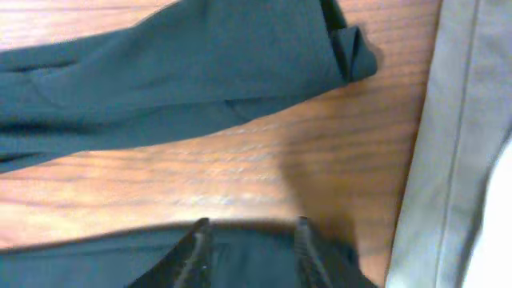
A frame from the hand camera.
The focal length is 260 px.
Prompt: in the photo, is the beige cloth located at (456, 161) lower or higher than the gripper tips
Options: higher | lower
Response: higher

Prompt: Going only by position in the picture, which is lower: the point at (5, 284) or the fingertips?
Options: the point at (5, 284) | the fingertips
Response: the point at (5, 284)

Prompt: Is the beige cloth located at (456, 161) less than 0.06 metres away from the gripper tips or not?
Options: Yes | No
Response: No

